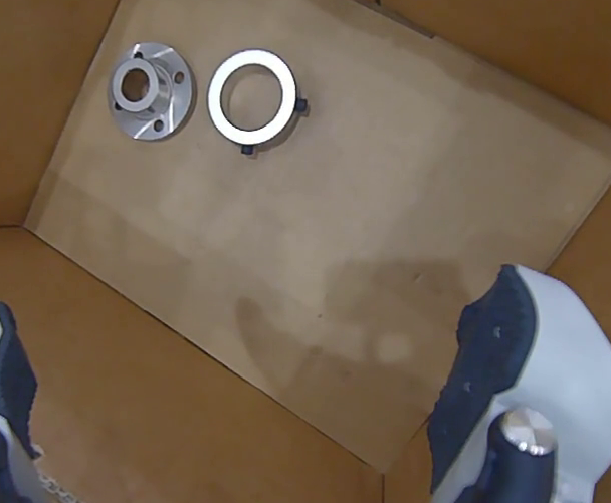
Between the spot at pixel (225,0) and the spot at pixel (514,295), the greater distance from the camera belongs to the spot at pixel (225,0).
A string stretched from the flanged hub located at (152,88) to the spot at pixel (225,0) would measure 6.6 cm.
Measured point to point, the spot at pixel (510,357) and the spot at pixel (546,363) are 0.6 cm apart.
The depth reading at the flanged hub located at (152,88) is 27.1 cm.
